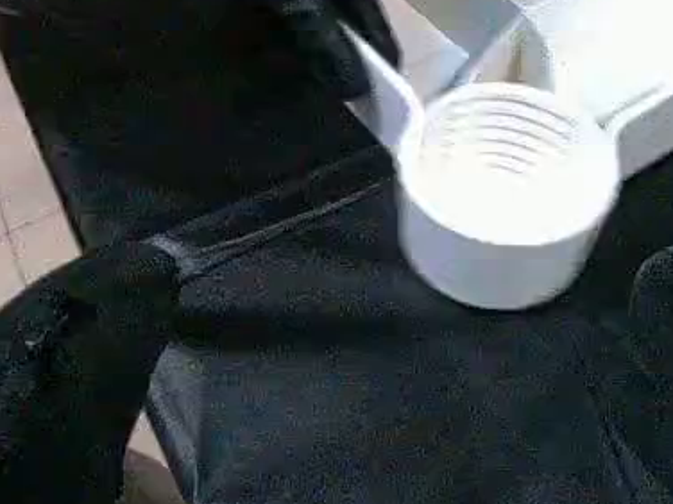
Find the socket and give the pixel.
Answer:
(509,193)

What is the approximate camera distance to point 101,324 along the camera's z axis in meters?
0.080

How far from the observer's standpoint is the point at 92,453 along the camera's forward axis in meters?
0.078

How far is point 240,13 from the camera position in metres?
0.293

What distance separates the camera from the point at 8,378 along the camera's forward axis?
68mm

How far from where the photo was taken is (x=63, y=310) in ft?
0.250

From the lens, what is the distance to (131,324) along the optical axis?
0.286 ft
